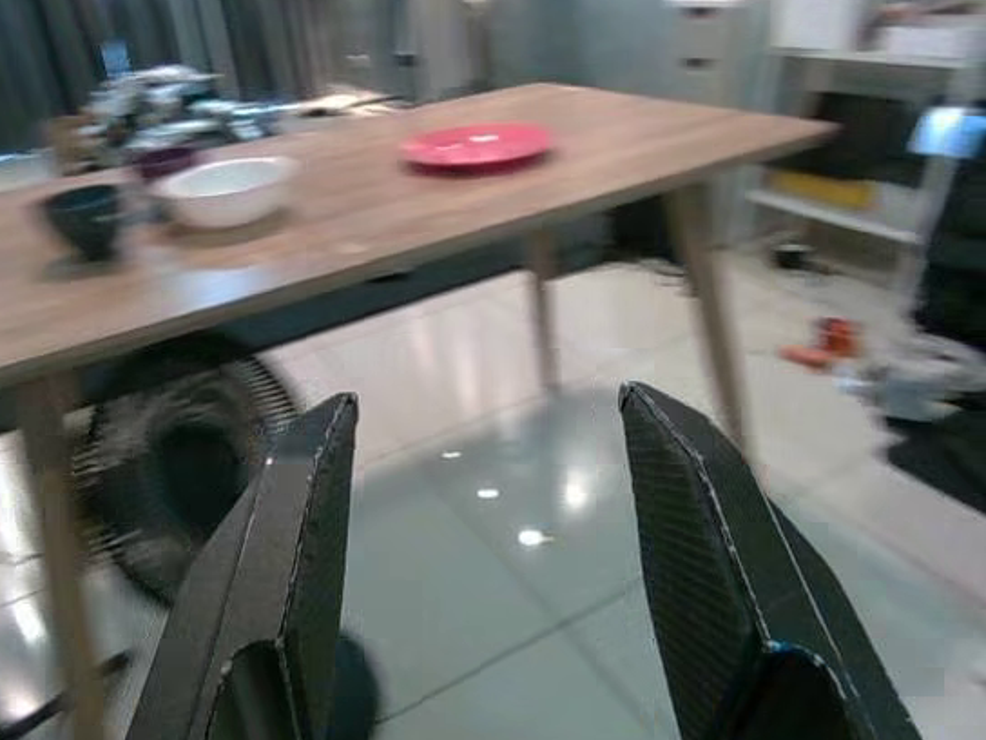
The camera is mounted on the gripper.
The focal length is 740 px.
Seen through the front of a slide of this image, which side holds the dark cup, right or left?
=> Left.
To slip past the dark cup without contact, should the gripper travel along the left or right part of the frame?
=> Right.
